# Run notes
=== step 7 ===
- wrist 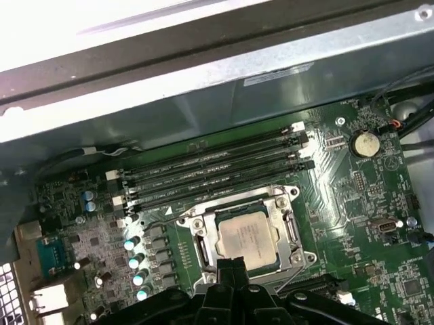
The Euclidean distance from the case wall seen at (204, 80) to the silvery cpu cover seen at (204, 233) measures 16 centimeters.
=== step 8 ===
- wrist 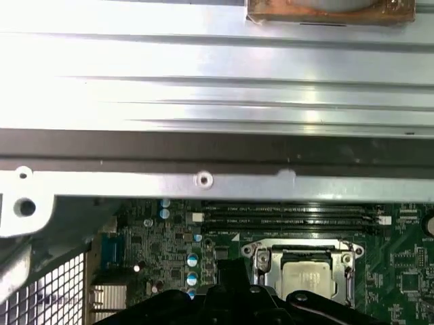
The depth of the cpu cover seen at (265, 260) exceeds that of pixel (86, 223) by 8 centimeters.
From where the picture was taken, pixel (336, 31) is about 25 centimeters away.
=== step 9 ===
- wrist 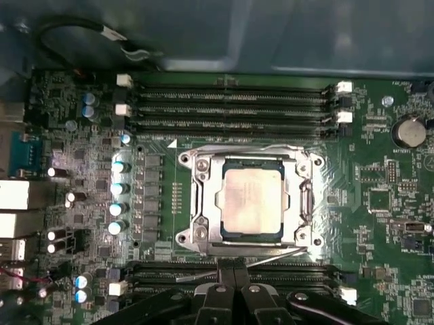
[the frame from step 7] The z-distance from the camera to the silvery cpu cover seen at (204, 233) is 22 centimeters.
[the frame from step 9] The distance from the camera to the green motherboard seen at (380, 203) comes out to 19 centimeters.
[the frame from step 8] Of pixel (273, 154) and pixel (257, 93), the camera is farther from pixel (257, 93).
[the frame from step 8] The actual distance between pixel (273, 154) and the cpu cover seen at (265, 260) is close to 16 centimeters.
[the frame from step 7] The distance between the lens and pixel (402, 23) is 7 centimeters.
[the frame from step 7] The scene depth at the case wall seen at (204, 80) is 7 centimeters.
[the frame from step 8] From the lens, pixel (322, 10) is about 24 centimeters away.
